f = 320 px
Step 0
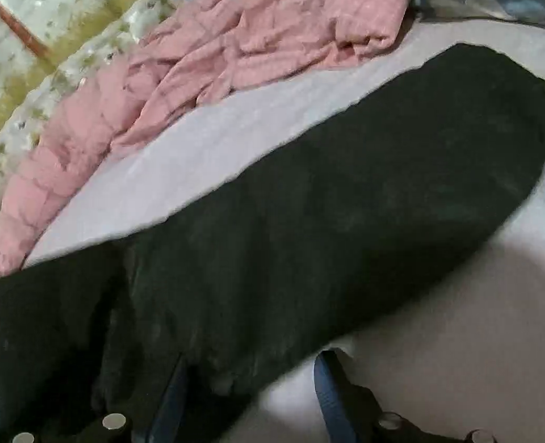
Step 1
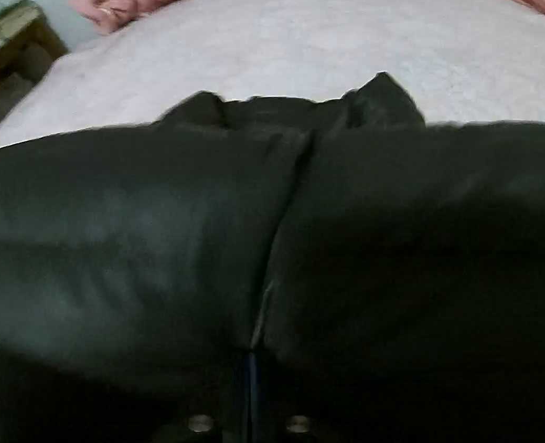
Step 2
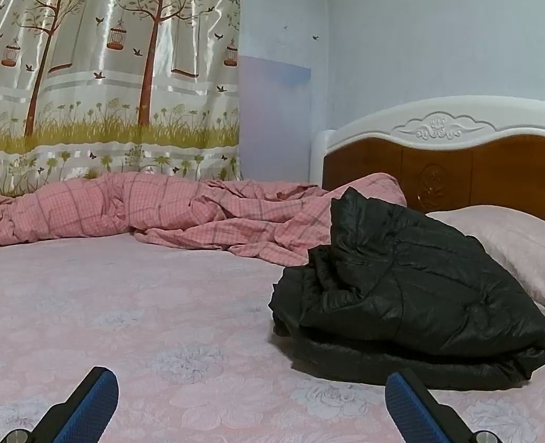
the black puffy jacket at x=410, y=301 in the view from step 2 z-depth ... 0.26 m
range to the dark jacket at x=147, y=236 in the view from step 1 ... 0.12 m
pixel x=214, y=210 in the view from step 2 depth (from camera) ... 0.91 m
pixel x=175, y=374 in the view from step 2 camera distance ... 0.27 m
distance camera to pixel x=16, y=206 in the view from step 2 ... 0.84 m
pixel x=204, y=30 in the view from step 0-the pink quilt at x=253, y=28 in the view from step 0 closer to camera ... the pink quilt at x=253, y=28 in the view from step 0
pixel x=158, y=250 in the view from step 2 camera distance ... 0.80 m
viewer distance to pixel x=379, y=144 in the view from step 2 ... 1.28 m
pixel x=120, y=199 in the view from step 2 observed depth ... 1.01 m
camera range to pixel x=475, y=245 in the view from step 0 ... 0.11 m
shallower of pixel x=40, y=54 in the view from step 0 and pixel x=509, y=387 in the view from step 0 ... pixel x=509, y=387 in the view from step 0
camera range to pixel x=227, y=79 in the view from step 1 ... 0.30 m
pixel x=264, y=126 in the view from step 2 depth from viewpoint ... 1.57 m
